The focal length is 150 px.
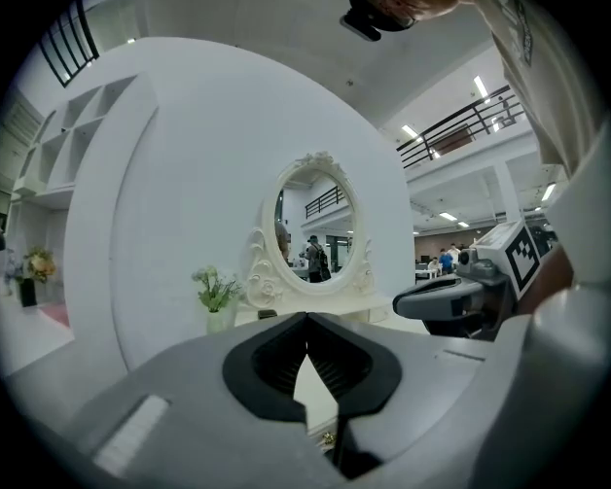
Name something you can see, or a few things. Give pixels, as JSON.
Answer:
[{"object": "small gold knob", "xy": [330, 439]}]

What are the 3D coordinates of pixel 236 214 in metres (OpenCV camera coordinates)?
(-0.293, -0.129, 0.587)

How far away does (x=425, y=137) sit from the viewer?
2.37m

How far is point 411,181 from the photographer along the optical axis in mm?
2693

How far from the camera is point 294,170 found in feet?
2.11

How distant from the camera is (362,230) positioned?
795 millimetres

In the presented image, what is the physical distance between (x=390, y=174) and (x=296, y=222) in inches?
36.54

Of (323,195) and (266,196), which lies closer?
(266,196)

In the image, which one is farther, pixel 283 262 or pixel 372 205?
pixel 372 205

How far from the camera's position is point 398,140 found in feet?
12.58

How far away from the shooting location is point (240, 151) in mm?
605

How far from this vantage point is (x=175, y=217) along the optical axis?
19.27 inches

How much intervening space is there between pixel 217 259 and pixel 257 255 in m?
0.17

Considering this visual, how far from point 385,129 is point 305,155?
491.2cm

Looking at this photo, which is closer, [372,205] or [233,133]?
[233,133]

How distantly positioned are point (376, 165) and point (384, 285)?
85.6 centimetres

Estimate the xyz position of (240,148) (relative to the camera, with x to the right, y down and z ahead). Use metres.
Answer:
(-0.316, -0.468, 0.605)

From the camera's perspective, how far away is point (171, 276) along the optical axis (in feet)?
1.53
